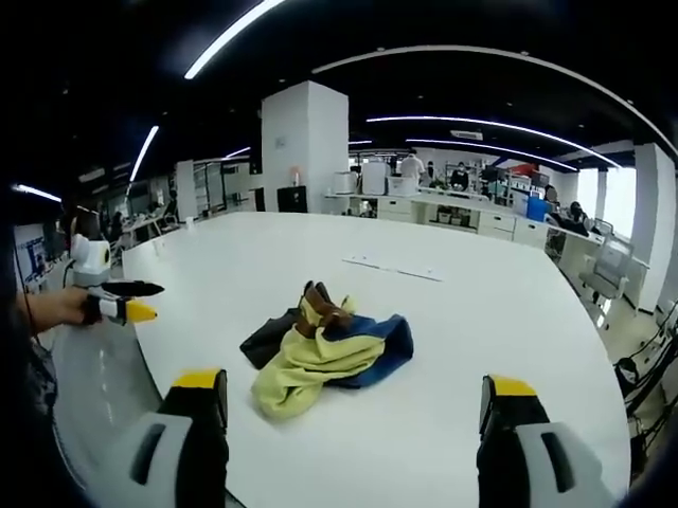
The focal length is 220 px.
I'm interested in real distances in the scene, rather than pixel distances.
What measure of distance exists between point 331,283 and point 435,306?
24.6cm

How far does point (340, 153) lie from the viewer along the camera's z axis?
317.4 centimetres

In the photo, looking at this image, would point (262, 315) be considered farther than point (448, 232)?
No

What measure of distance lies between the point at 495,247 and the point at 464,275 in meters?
0.400

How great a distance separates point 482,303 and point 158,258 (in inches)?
48.28

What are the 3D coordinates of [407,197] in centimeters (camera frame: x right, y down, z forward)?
(64.8, -83.9, 235.1)

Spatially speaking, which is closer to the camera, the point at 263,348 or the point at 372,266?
the point at 263,348

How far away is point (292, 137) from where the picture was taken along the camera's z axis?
265.6 centimetres

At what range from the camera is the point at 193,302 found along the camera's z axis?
443 mm

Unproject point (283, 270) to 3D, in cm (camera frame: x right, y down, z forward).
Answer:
(-18.3, -0.5, 60.1)

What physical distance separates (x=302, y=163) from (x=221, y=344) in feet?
9.565

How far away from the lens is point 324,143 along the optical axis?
2.831 meters

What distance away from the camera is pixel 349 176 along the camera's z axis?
2.640 metres

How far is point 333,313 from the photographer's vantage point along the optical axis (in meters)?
0.299

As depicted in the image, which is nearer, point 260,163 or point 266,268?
point 266,268

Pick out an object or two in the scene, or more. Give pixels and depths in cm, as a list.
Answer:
- white table [488, 318]: 37.5 cm

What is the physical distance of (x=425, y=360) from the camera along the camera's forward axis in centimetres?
29.6

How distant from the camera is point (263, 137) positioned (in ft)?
9.451
